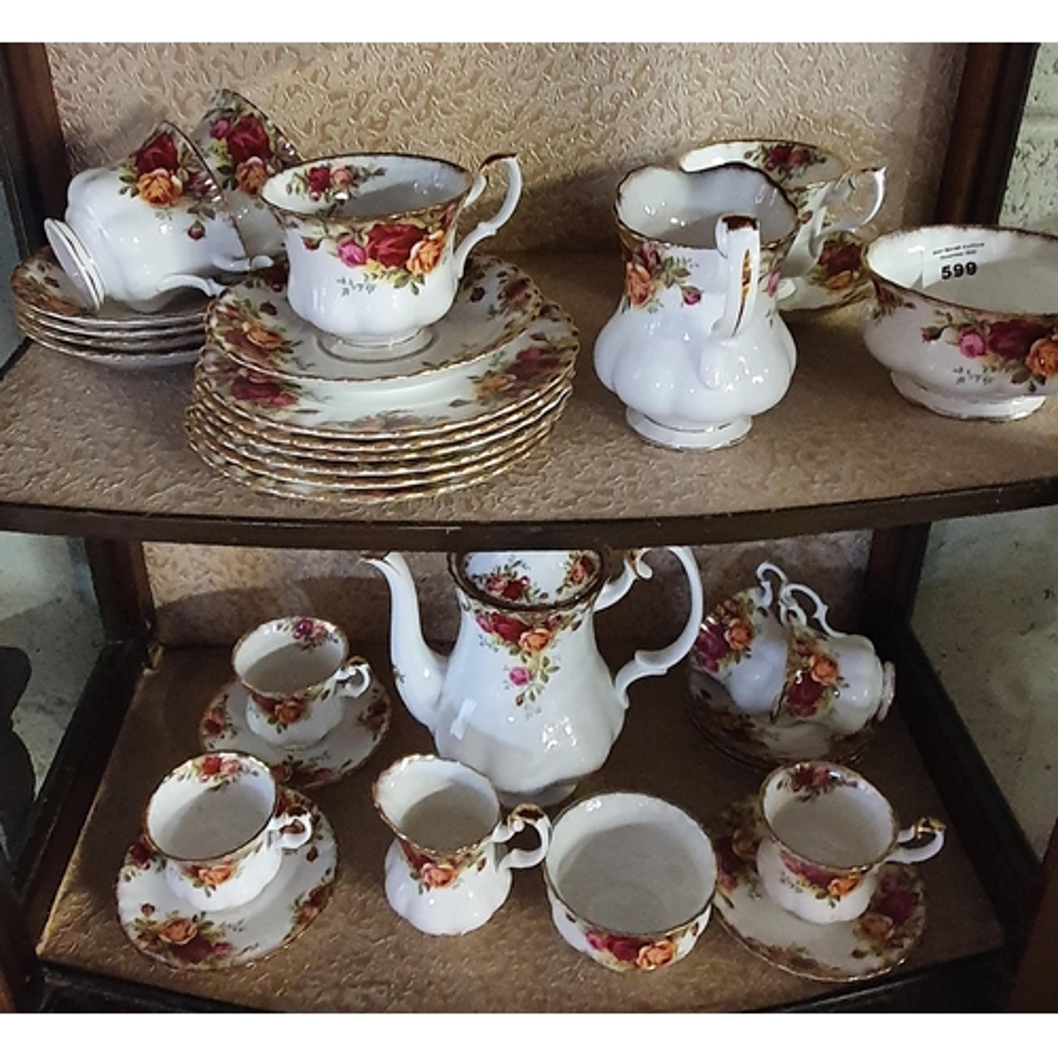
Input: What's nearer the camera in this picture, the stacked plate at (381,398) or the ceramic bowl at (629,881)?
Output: The stacked plate
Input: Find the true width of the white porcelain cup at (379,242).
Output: 11 centimetres
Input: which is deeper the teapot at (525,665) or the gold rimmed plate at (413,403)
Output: The teapot
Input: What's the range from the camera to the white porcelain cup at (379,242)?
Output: 78 centimetres
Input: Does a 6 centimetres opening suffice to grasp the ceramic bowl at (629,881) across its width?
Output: No
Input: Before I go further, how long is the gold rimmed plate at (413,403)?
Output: 15 centimetres
